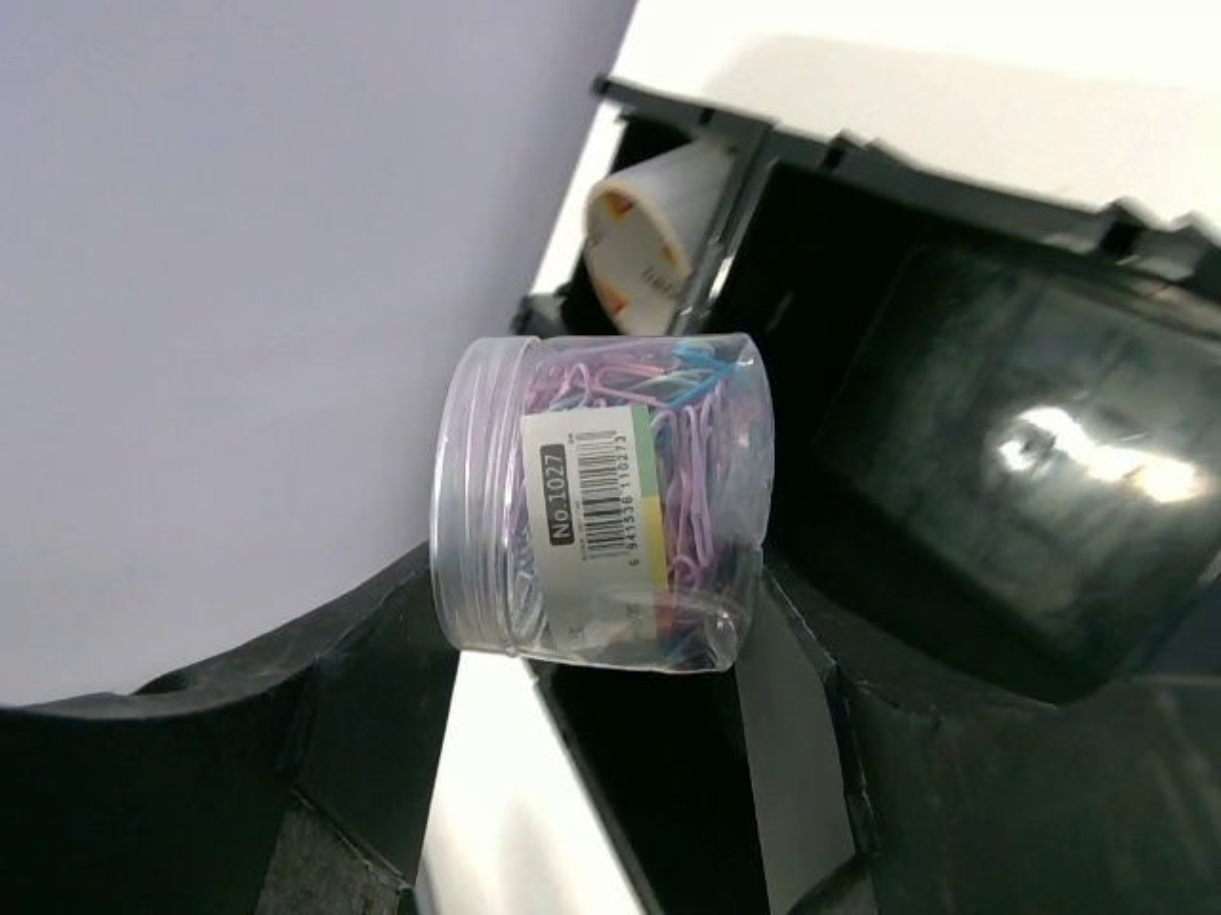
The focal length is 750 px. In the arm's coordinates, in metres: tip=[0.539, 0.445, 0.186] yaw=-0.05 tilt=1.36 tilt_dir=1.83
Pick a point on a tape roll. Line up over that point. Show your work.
Tape roll: pixel (651, 210)
Where the gripper would land: (1014, 606)
Gap right in the picture ~ -0.070 m
Gap up in the picture ~ 0.151 m
Picture right, in the arm's axes = (cos(yaw), sin(yaw)) = (cos(-0.05), sin(-0.05)) = (0.999, -0.050)
Picture up, in the arm's axes = (-sin(yaw), cos(yaw)) = (0.050, 0.999)
Move = gap right * picture right + gap up * picture up = -0.070 * (0.999, -0.050) + 0.151 * (0.050, 0.999) = (-0.062, 0.154) m
Goal = tip + move = (0.539, 0.445) + (-0.062, 0.154) = (0.477, 0.599) m
Distance to move = sqrt((-0.062)**2 + 0.154**2) = 0.166 m
Already lined up (within 0.02 m)? 0.166 >= 0.02, so no
